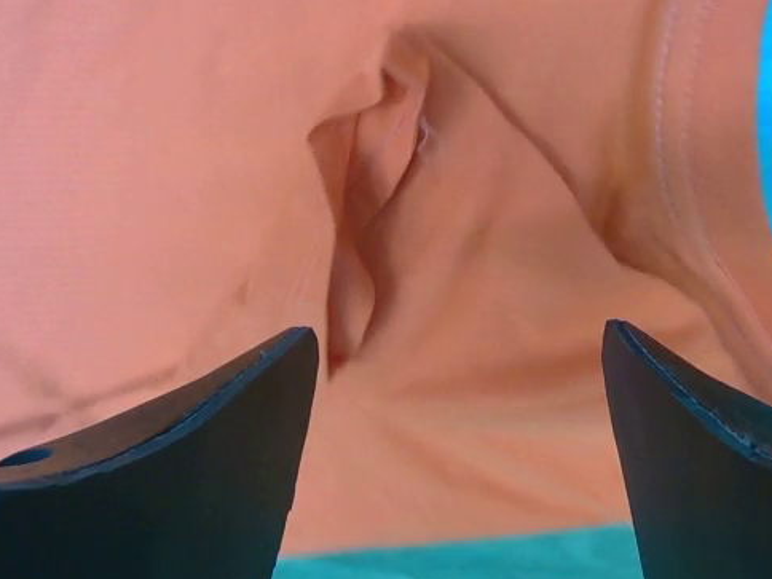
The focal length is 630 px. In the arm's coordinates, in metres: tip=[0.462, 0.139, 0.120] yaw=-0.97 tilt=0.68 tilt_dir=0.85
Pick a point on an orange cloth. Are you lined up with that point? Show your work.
Orange cloth: pixel (421, 117)
Spot straight below the gripper: (513, 258)
Error right in the picture ~ -0.033 m
Error up in the picture ~ 0.051 m
Picture right, in the arm's axes = (cos(yaw), sin(yaw)) = (cos(-0.97), sin(-0.97)) = (0.565, -0.825)
Picture up, in the arm's axes = (-sin(yaw), cos(yaw)) = (0.825, 0.565)
Move = error right * picture right + error up * picture up = -0.033 * (0.565, -0.825) + 0.051 * (0.825, 0.565) = (0.023, 0.056) m
Target = tip + move = (0.462, 0.139) + (0.023, 0.056) = (0.485, 0.195) m
Distance to move = sqrt(0.023**2 + 0.056**2) = 0.061 m
Lined up (within 0.02 m)? 0.061 >= 0.02, so no
